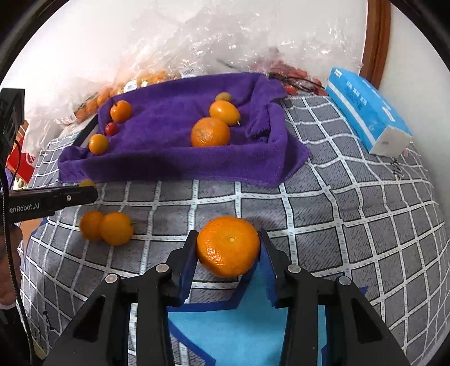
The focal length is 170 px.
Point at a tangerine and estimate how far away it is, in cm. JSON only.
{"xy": [228, 246], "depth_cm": 9.7}
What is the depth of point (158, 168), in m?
0.164
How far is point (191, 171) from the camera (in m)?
0.164
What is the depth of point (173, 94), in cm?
27.6
